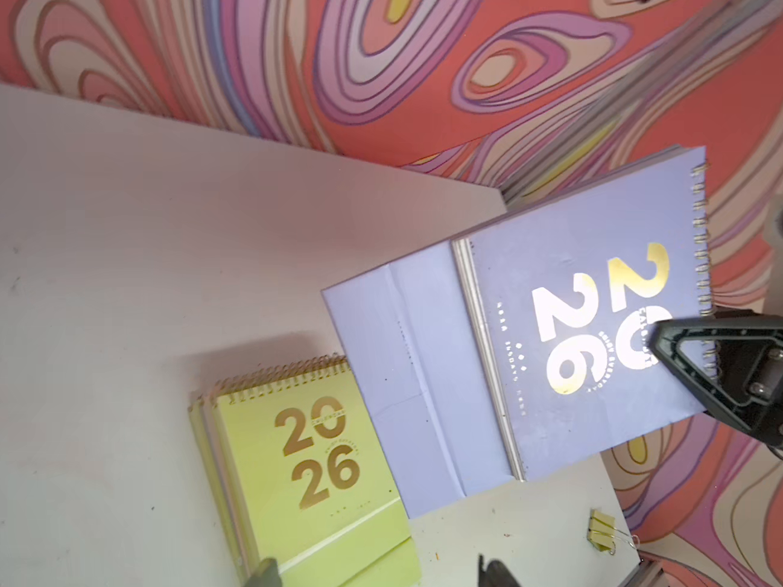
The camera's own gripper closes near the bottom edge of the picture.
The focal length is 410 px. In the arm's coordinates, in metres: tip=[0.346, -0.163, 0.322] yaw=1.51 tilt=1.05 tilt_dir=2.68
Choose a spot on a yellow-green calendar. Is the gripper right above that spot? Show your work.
Yellow-green calendar: pixel (304, 488)
Going straight down, the gripper lands at: (160, 573)
Offset right in the image ≈ 0.090 m
Offset up in the image ≈ 0.061 m
Image right, in the arm's axes = (cos(yaw), sin(yaw)) = (cos(1.51), sin(1.51)) = (0.061, 0.998)
Image up, in the arm's axes = (-sin(yaw), cos(yaw)) = (-0.998, 0.061)
Move = offset right × image right + offset up × image up = 0.090 × (0.061, 0.998) + 0.061 × (-0.998, 0.061) = (-0.055, 0.094) m
Goal = tip + move = (0.346, -0.163) + (-0.055, 0.094) = (0.291, -0.069) m
Distance to move = √((-0.055)² + 0.094²) = 0.109 m
Lined up (within 0.02 m)? 0.109 ≥ 0.02, so no
